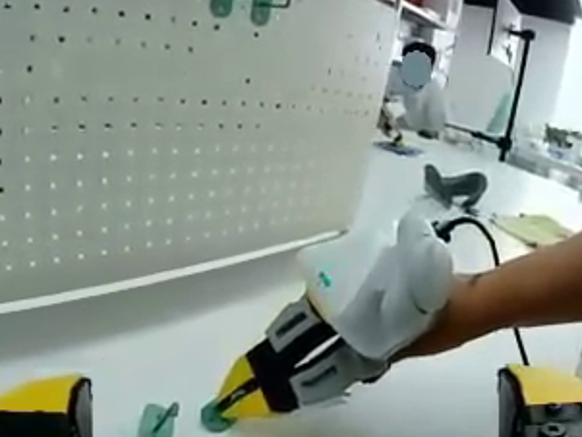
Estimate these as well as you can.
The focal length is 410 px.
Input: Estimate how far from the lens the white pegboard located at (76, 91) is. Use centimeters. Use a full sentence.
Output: The camera sees the white pegboard located at (76, 91) at a depth of 30.3 centimeters.
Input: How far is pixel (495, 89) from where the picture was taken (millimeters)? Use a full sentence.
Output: From the viewpoint of this photo, pixel (495, 89) is 1856 millimeters away.
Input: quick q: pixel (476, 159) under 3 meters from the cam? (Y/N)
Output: Y
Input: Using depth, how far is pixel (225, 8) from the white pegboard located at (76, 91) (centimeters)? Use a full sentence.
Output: As the crow flies, pixel (225, 8) to the white pegboard located at (76, 91) is 16.8 centimeters.
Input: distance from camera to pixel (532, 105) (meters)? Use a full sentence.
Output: The camera is separated from pixel (532, 105) by 4.589 meters.
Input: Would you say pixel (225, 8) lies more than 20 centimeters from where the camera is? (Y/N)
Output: Y
